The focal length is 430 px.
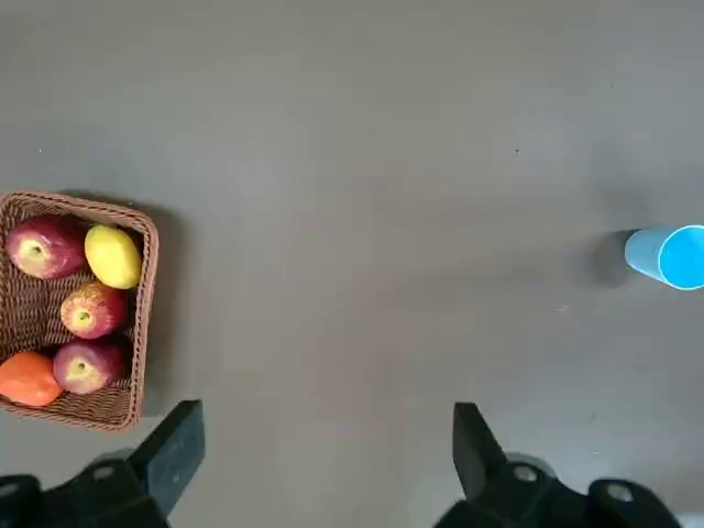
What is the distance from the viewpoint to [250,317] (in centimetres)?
59.5

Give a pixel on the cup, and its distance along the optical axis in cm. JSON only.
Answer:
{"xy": [667, 255], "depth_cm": 49.8}

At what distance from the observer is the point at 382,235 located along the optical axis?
0.57 m

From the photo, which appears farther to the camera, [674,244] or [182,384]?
[182,384]

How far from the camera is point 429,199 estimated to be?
56.5 cm

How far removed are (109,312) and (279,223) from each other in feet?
0.79

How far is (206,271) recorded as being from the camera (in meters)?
0.58

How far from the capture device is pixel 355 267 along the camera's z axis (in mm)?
582

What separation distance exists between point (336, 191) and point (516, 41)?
0.29 m

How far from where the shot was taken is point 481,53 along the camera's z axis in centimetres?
53.3

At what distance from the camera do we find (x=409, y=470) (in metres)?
0.64

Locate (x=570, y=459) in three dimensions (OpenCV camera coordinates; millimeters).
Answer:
(323, 282, 631)

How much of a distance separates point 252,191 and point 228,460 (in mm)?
397

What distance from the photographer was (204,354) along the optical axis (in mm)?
604

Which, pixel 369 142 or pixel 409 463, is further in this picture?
pixel 409 463

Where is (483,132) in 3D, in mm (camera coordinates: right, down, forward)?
(167, -178, 549)

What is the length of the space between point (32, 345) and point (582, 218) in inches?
30.19
